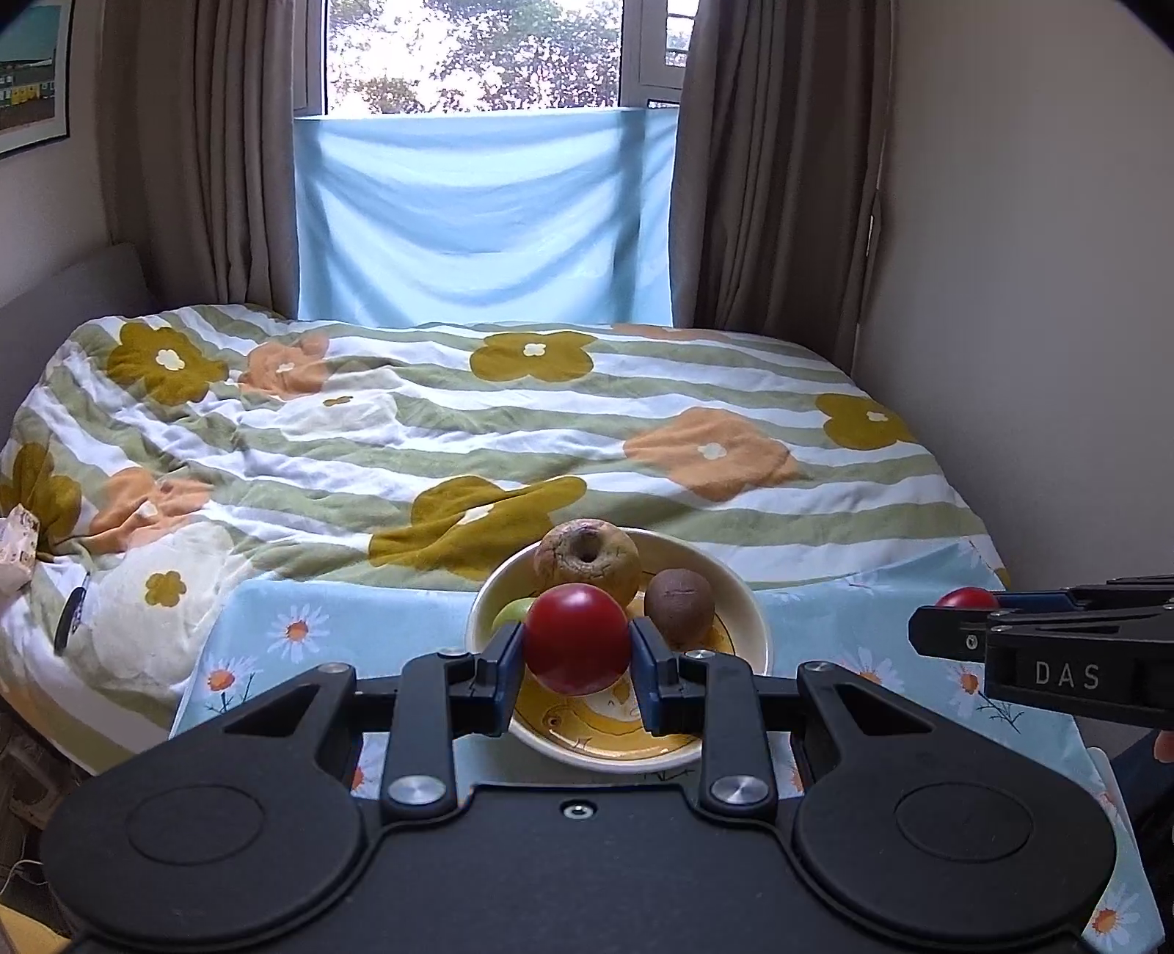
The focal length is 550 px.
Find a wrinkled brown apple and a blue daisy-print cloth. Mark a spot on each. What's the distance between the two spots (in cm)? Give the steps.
Wrinkled brown apple: at (580, 551), depth ~ 36.3 cm
Blue daisy-print cloth: at (275, 627), depth ~ 36.9 cm
Gap across the image ~ 24.3 cm
Depth gap = 36.9 - 36.3 = 0.6 cm
Straight-line distance = sqrt(gap across the image**2 + depth gap**2) = sqrt(24.3**2 + 0.6**2) = 24.3 cm
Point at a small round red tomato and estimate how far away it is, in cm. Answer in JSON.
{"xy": [577, 647], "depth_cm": 13.6}
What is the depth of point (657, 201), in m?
1.375
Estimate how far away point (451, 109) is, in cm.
119.5
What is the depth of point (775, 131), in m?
1.082
